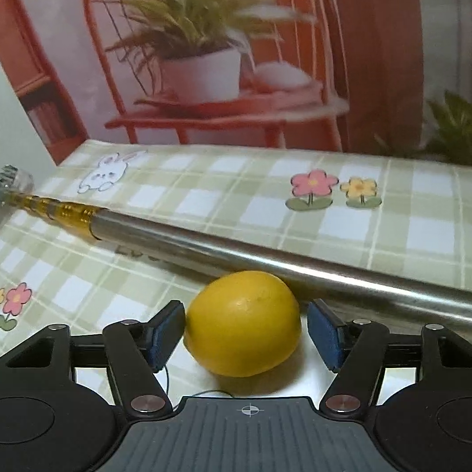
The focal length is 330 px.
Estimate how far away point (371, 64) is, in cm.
38.7
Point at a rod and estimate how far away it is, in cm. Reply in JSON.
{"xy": [398, 302], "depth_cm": 15.9}
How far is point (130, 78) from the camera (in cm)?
52.1
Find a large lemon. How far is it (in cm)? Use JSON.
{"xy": [243, 324], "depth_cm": 14.9}
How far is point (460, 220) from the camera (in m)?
0.213
